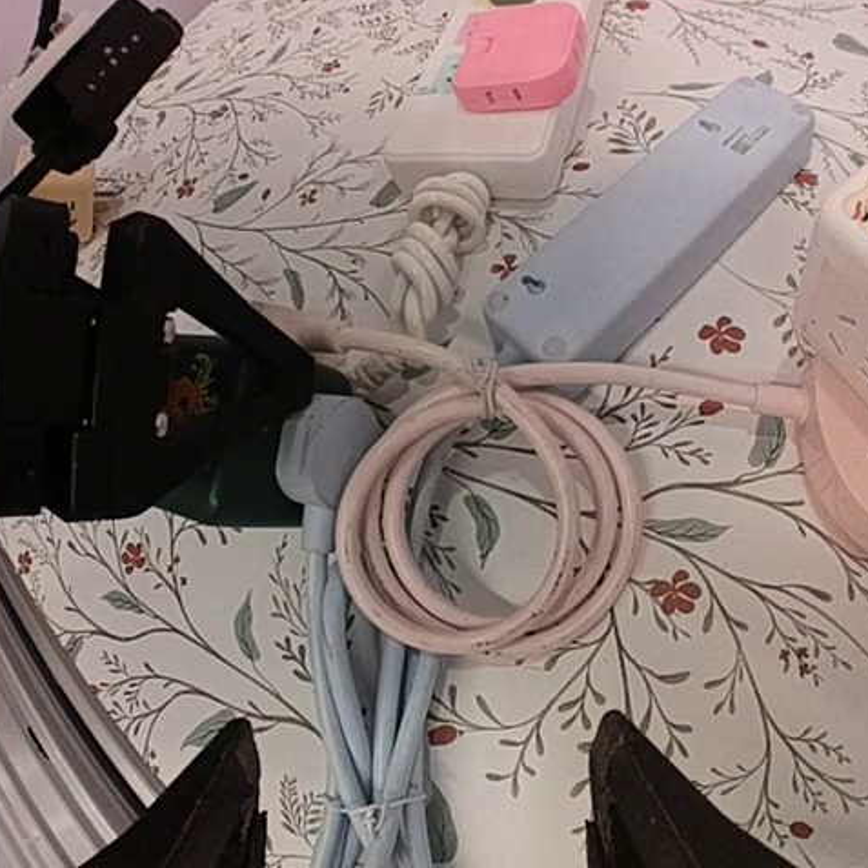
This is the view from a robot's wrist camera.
**Would you say the pink adapter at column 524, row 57 sits to the left of the gripper?**
No.

**The light blue power strip to the right of fingertips?**
Yes.

**Compared with the pink adapter, is the light blue power strip down or up in the picture?**
Down.

